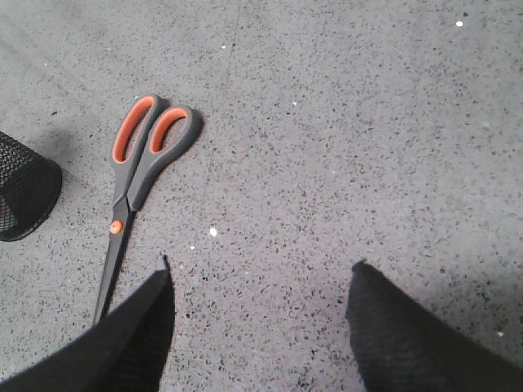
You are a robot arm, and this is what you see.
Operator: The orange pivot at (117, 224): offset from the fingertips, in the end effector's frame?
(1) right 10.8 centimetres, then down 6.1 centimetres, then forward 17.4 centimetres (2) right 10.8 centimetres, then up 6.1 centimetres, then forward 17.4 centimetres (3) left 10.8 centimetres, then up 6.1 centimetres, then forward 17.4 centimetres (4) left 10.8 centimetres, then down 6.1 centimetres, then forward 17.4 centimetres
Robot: (4)
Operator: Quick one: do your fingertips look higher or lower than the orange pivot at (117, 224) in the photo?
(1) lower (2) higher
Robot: (1)
